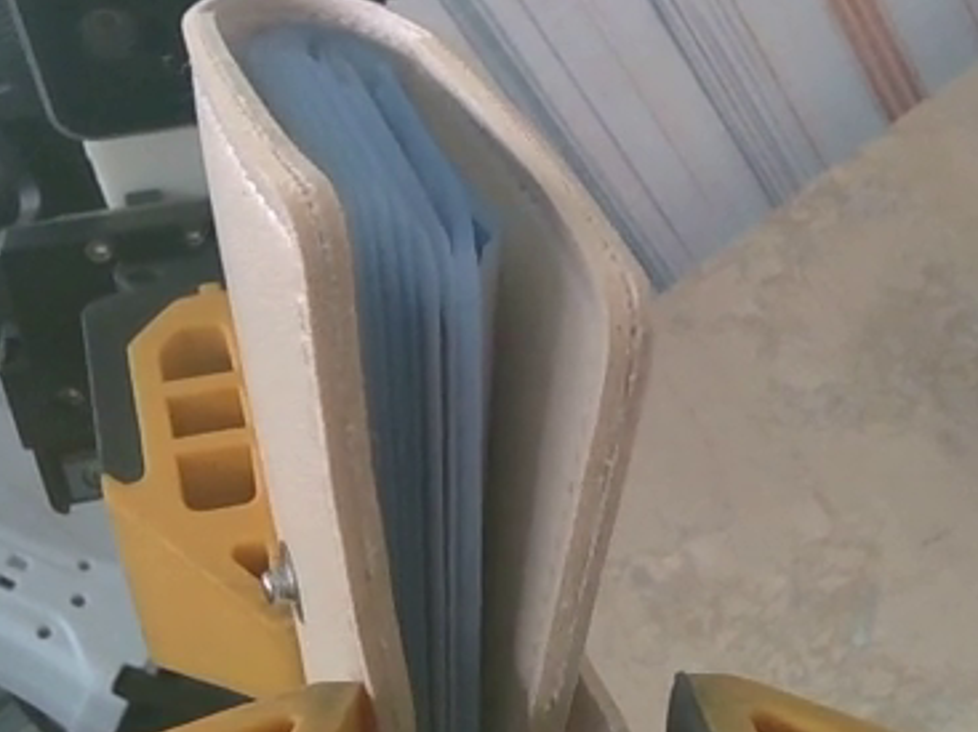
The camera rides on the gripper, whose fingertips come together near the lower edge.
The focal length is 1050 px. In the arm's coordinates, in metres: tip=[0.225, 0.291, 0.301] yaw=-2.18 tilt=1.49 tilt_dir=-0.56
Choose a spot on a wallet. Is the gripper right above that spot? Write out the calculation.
Wallet: at (438, 299)
Spot straight below the gripper: (526, 725)
Error right in the picture ≈ 0.015 m, after correcting for the viewing angle (in raw pixels, the point is left of the landing spot)
Error up in the picture ≈ 0.009 m
Picture right, in the arm's axes = (cos(yaw), sin(yaw)) = (cos(-2.18), sin(-2.18)) = (-0.572, -0.820)
Picture up, in the arm's axes = (-sin(yaw), cos(yaw)) = (0.820, -0.572)
Move = error right * picture right + error up * picture up = 0.015 * (-0.572, -0.820) + 0.009 * (0.820, -0.572) = (-0.001, -0.017) m
New position = tip + move = (0.225, 0.291) + (-0.001, -0.017) = (0.224, 0.274) m
Length of the move = sqrt((-0.001)^2 + (-0.017)^2) = 0.017 m
Lined up (within 0.02 m)? 0.017 < 0.02, so yes
